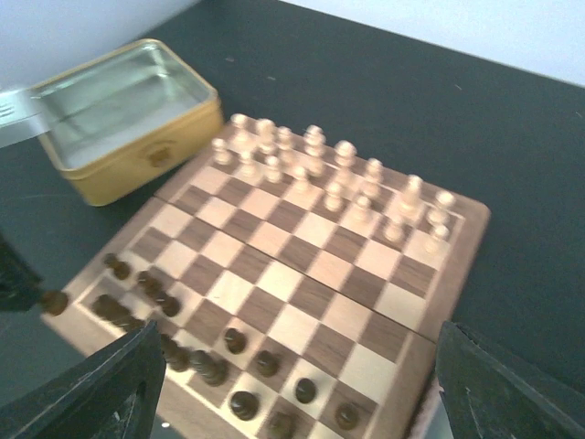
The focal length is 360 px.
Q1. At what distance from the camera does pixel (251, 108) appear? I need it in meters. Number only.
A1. 0.466

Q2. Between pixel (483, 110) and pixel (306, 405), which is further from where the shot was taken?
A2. pixel (483, 110)

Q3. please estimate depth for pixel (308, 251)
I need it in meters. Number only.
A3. 0.310

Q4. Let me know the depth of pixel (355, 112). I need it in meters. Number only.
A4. 0.447

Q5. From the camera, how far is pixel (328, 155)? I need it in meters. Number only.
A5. 0.374

